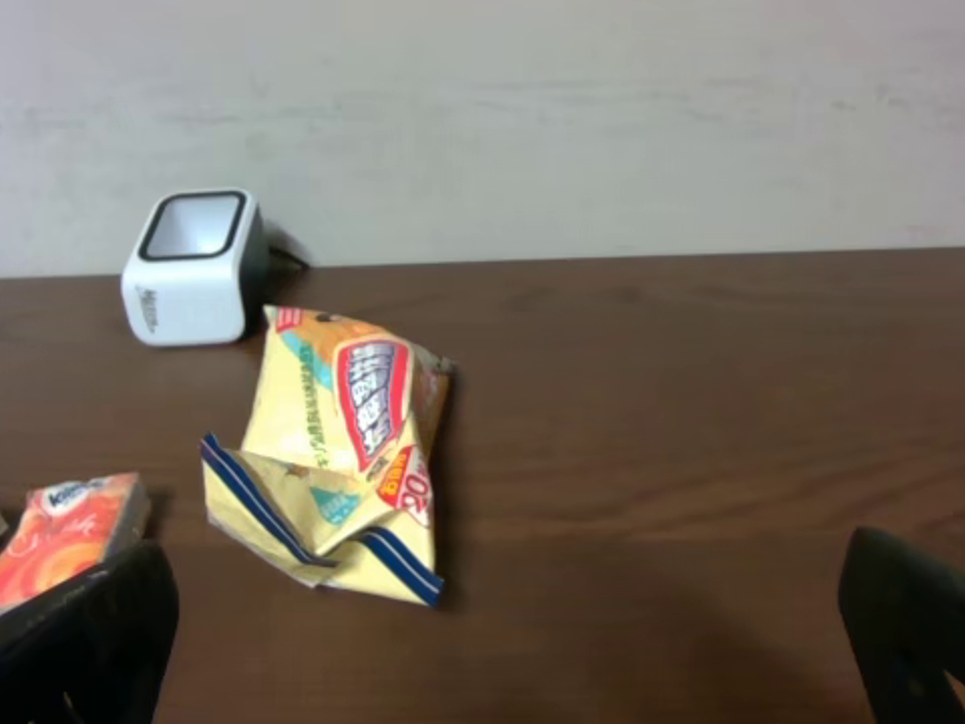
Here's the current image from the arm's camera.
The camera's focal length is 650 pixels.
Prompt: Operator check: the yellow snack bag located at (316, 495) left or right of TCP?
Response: left

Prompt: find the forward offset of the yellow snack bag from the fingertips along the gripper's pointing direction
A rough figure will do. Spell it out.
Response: sixteen centimetres

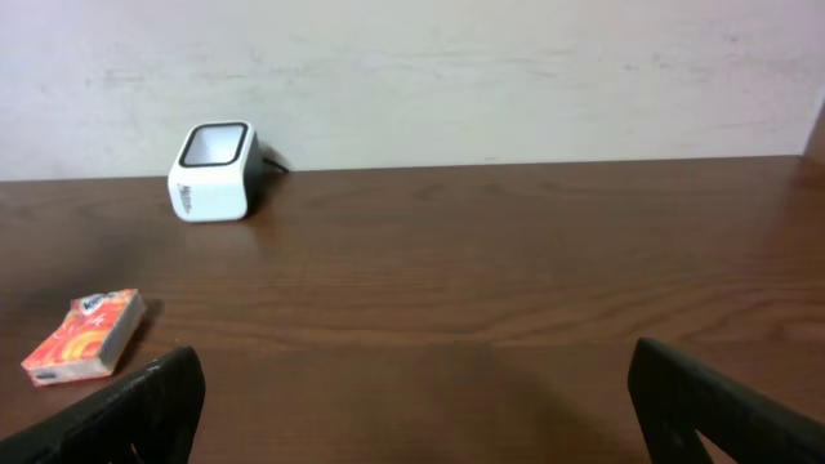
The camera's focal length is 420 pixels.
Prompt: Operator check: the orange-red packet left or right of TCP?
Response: left

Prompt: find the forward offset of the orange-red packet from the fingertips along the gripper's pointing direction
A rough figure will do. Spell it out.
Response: fifteen centimetres

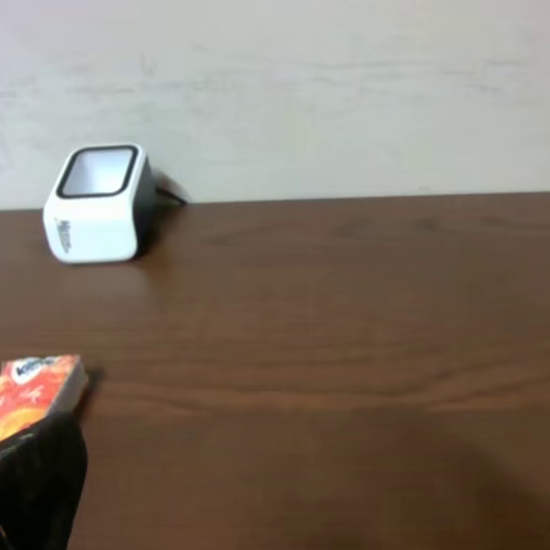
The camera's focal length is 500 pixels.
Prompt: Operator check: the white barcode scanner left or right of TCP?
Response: left

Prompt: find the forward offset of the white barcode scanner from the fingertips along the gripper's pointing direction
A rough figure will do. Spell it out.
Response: thirty-eight centimetres

